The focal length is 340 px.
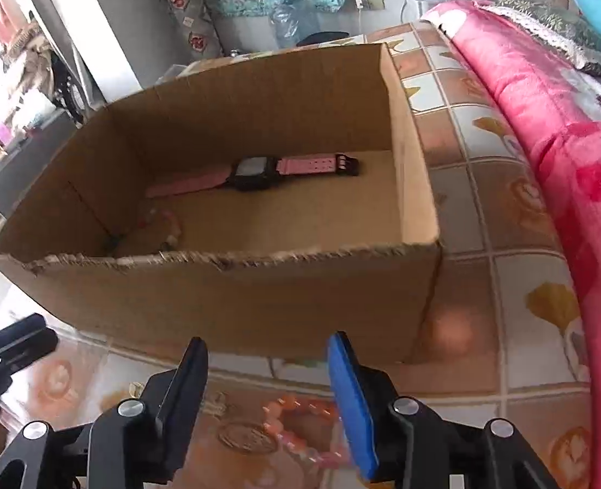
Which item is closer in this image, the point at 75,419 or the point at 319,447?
the point at 319,447

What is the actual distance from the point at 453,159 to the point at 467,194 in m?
0.048

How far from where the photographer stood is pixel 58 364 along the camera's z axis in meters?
0.231

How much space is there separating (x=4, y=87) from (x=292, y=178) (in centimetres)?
221.2

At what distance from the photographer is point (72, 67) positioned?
138.8 centimetres

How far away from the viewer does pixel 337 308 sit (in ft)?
0.462

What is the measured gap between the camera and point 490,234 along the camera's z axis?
0.728 ft

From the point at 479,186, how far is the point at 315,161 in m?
0.152

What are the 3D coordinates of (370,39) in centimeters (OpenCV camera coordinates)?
(14.5, -40.1, 56.0)

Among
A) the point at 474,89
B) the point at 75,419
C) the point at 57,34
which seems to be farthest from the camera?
the point at 57,34

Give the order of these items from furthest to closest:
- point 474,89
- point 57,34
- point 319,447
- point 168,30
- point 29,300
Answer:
point 168,30
point 57,34
point 474,89
point 29,300
point 319,447

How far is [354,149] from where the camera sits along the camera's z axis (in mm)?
327

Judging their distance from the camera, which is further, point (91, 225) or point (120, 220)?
point (120, 220)

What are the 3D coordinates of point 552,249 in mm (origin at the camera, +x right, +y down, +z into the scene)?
(188, 0, 197)

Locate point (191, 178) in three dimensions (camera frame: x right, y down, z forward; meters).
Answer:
(-0.119, -0.074, 0.352)

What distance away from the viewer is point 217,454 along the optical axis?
0.171 meters

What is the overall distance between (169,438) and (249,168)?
0.281 meters

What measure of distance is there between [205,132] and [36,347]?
0.862 feet

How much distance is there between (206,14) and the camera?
1.560 metres

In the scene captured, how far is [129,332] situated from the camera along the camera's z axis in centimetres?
21.7

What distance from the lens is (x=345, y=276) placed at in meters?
0.120

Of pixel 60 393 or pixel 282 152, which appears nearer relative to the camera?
pixel 60 393

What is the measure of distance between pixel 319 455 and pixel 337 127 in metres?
0.276
